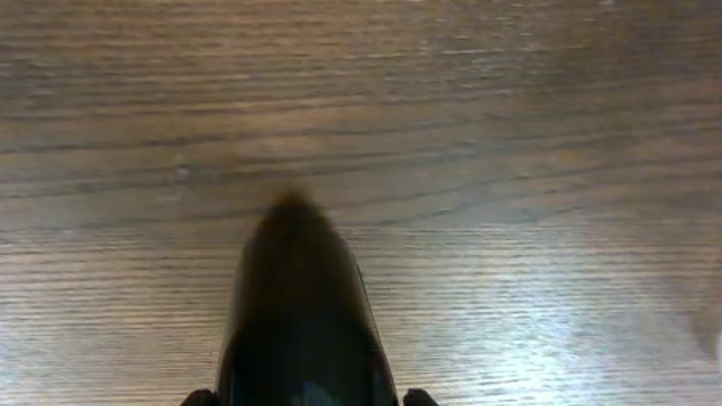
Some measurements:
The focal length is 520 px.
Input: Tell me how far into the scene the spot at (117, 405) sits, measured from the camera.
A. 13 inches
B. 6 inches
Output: B
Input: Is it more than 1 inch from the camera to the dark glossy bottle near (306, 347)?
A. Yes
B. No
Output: A
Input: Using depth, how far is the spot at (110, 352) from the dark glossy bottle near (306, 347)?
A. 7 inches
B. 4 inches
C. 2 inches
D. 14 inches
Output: B
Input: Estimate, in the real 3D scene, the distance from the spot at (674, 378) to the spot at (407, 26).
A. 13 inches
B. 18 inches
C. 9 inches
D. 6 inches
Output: D
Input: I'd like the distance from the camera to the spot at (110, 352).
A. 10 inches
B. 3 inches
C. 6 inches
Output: C
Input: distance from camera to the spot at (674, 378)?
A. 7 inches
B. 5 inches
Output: A
